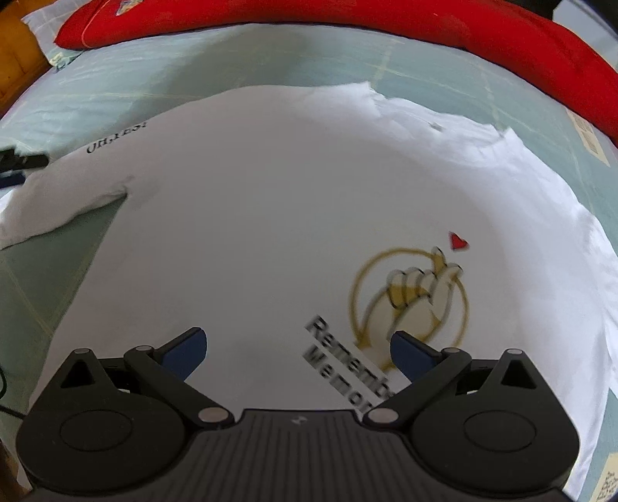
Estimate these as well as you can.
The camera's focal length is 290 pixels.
what depth is the spot at <515, 115> at
Tell me briefly.

The estimated depth of the spot at <515, 115> from the camera is 273 millimetres.

what depth is the white shirt near <270, 232> at
Tell me briefly.

The estimated depth of the white shirt near <270, 232> from the camera is 194 millimetres.

what depth is the gold emblem near <413, 301> at
Tell me briefly.

The estimated depth of the gold emblem near <413, 301> from the camera is 169 millimetres.

what depth is the spot at <119, 136> at
Tell me briefly.

The estimated depth of the spot at <119, 136> from the camera is 270 millimetres.

what depth is the spot at <110, 85> at
Tell me briefly.

The estimated depth of the spot at <110, 85> from the camera is 356 millimetres.

what depth is the spot at <210, 154> at
Tell me briefly.

The estimated depth of the spot at <210, 154> from the camera is 231 millimetres.

